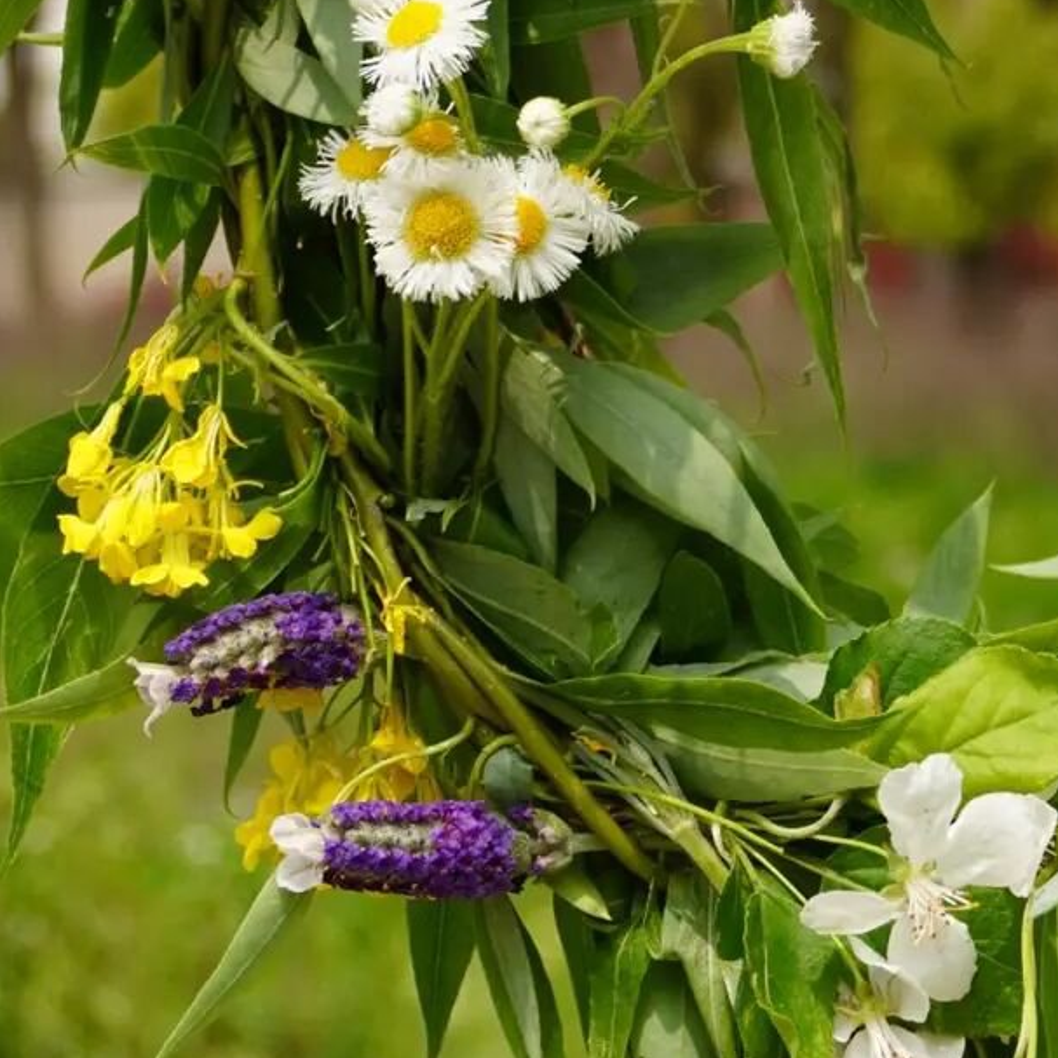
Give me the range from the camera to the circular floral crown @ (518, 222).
57.2 cm

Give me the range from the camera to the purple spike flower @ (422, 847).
55.2 cm

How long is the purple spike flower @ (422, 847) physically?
3.7 cm

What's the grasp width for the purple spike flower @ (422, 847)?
1.3 cm

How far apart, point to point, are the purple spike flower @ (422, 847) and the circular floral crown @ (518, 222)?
8.1 cm

